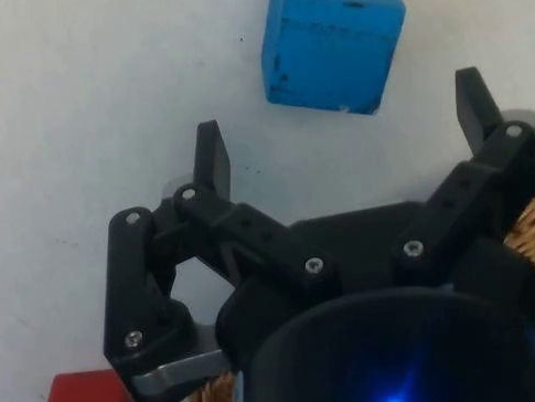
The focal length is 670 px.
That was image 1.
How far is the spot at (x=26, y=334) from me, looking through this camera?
425 millimeters from the camera.

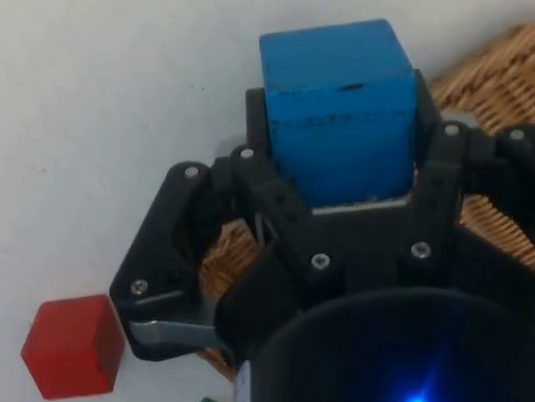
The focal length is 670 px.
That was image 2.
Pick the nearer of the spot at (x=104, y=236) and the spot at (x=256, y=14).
The closer one is the spot at (x=256, y=14).

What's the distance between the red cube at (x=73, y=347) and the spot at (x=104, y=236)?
Close to 74 millimeters.

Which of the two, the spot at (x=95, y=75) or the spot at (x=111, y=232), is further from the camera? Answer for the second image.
The spot at (x=111, y=232).

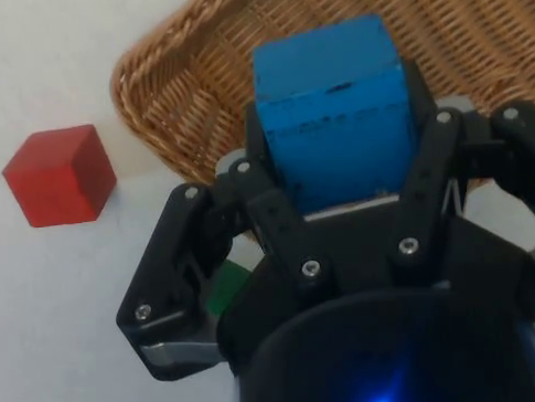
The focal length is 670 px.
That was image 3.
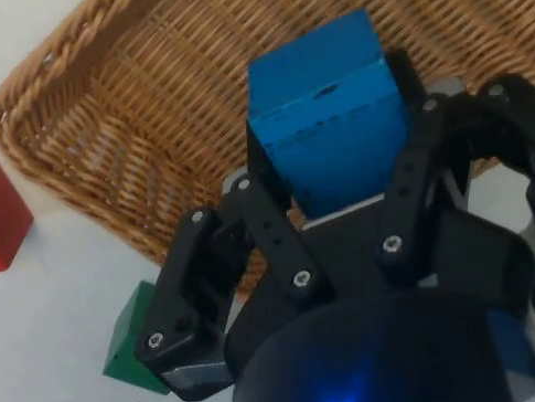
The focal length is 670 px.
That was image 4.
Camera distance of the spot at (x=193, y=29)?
Estimated at 341 millimeters.

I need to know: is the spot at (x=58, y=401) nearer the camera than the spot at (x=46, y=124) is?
no

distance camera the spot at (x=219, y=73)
Approximately 353 millimeters.

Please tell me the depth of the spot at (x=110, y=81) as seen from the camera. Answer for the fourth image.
About 358 millimeters.

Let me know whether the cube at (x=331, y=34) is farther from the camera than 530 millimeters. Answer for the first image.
no

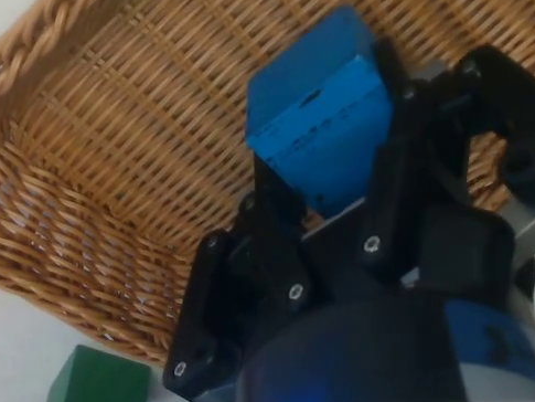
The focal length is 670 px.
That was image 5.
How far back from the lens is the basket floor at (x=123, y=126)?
304 millimeters from the camera.

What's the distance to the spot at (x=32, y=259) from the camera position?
Roughly 299 millimeters.

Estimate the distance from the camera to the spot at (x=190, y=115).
Looks like 304 millimeters.

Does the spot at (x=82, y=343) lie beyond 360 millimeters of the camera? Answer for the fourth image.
yes

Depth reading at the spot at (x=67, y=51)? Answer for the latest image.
About 275 millimeters.

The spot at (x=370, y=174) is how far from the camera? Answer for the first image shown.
371 millimeters, roughly.

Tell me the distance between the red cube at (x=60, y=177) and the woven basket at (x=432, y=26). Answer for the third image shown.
Just about 249 millimeters.

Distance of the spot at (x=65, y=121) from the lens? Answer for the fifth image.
I'd say 300 millimeters.

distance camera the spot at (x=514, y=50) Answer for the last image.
Estimated at 294 millimeters.

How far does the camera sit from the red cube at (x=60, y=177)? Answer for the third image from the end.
Approximately 435 millimeters.

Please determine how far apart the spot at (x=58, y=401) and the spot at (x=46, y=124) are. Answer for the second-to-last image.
About 319 millimeters apart.

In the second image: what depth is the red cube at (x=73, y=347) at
Maybe 438 millimeters.

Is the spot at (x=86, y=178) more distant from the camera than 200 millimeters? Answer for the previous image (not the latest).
yes

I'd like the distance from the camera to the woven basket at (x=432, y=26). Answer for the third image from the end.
Around 392 millimeters.

